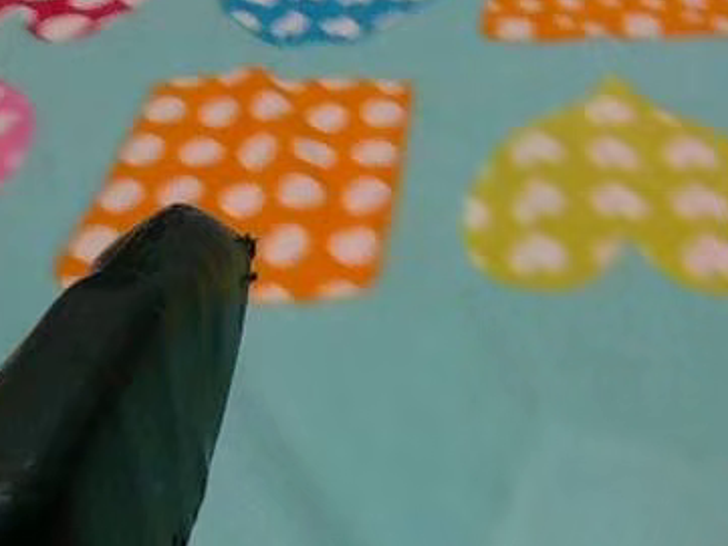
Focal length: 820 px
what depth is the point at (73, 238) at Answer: 13.8 inches
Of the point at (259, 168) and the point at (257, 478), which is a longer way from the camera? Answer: the point at (259, 168)
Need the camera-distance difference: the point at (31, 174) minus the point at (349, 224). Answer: 2.3 inches
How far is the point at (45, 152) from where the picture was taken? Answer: 15.5 inches
